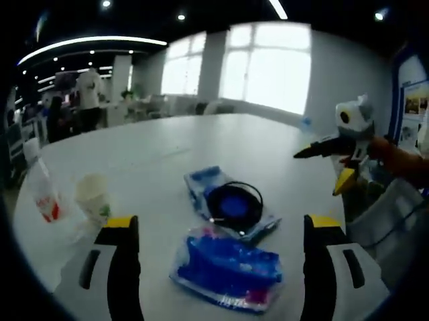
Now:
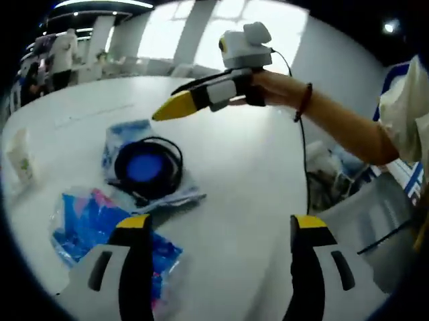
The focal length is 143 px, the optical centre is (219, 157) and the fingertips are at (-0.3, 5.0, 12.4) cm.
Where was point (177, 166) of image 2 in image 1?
[257, 201]
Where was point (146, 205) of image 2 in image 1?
[247, 233]
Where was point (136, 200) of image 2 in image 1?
[238, 231]
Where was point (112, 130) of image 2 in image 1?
[192, 178]
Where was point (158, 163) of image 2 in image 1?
[244, 202]
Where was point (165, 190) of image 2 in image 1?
[254, 220]
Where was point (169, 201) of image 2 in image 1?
[262, 226]
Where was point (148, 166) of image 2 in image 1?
[237, 205]
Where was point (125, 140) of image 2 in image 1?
[206, 185]
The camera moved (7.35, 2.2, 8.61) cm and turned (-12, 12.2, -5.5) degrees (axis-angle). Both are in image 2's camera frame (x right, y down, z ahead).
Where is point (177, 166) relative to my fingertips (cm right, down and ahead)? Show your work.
Match in image 1: (257, 201)
Lens distortion: too large to triangulate
Depth ≈ 21.2 cm
Right of the camera ≈ -6.5 cm
Down from the camera ≈ 1.4 cm
Offset = (right, down, depth) - fingertips = (-6.5, 1.4, 21.2) - (-0.3, 5.0, 12.4) = (-6.2, -3.6, 8.8) cm
Between the fingers? no
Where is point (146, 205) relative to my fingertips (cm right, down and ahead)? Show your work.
Match in image 1: (247, 233)
Lens distortion: too large to triangulate
Depth ≈ 14.2 cm
Right of the camera ≈ -8.5 cm
Down from the camera ≈ 5.6 cm
Offset = (right, down, depth) - fingertips = (-8.5, 5.6, 14.2) - (-0.3, 5.0, 12.4) = (-8.2, 0.6, 1.8) cm
Between the fingers? no
